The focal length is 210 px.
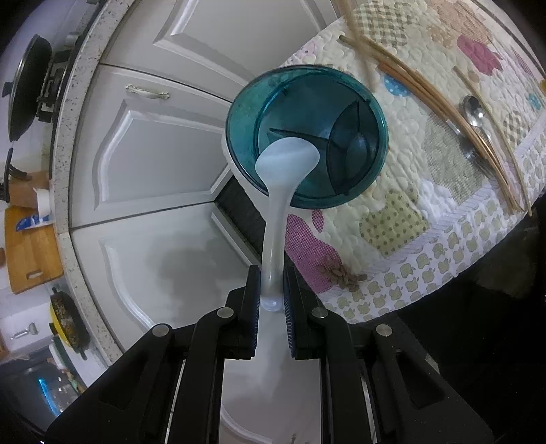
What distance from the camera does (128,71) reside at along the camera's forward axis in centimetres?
23.6

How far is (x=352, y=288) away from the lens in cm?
27.0

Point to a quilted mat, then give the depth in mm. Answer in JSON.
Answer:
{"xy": [408, 218], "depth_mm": 222}

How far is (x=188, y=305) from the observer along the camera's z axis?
0.536 metres

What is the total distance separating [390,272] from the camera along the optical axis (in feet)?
0.801

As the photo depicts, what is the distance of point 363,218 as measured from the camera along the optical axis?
25.2 cm

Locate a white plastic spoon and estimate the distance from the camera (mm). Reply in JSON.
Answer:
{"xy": [278, 191], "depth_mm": 141}

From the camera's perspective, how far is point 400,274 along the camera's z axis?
237 millimetres

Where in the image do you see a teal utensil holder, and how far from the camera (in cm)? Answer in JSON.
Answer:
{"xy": [365, 178], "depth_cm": 14.3}

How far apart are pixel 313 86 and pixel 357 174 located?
3.36 inches

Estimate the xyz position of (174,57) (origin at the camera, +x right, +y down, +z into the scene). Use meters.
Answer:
(-0.185, -0.321, 0.281)

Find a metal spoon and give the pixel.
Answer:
[472, 116]

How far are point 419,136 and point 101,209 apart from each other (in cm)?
70.9

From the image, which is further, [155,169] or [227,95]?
[155,169]

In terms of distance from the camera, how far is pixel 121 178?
44.0 cm

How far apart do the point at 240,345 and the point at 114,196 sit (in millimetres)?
588

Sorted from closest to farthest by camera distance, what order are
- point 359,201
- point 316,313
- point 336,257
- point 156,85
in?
point 316,313 < point 359,201 < point 336,257 < point 156,85

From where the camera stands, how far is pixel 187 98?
39.6 centimetres

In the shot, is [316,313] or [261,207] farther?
[261,207]

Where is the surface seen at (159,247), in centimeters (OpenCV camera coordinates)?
(-34.8, 7.6, 59.7)

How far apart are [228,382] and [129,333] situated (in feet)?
0.939
